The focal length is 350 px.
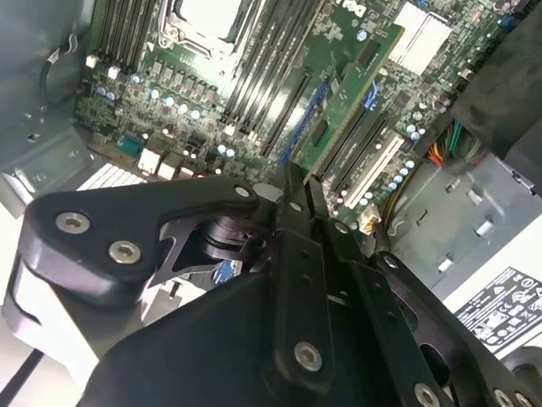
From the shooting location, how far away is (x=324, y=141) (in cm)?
15.5

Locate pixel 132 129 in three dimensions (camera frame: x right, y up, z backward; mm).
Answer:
(-139, 74, -352)

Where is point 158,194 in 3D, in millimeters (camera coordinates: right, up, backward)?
(-29, 2, -91)

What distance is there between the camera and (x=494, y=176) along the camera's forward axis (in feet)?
0.803

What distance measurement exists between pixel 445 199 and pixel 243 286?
25.5 centimetres

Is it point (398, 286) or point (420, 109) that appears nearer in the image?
point (398, 286)

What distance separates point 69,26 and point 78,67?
4.1 centimetres

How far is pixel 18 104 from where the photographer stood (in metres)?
0.262

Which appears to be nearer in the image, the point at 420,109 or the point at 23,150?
the point at 23,150

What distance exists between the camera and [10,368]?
1.644 m

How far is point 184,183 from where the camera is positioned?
0.102 metres

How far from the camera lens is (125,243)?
0.073 metres

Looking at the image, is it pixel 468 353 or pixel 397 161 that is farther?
pixel 397 161

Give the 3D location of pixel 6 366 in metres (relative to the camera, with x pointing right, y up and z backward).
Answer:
(-1.248, -0.770, -1.645)

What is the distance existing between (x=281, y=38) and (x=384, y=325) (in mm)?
272

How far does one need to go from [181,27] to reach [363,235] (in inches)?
10.64

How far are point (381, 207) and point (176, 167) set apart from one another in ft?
0.698

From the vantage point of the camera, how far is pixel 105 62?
0.306 metres

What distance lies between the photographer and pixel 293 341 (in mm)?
65

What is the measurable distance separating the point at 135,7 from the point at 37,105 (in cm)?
11.4

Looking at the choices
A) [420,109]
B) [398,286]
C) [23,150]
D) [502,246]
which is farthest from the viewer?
[420,109]

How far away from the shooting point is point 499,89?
9.42 inches

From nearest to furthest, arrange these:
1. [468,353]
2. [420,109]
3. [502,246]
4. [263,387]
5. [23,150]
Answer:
[263,387]
[468,353]
[502,246]
[23,150]
[420,109]
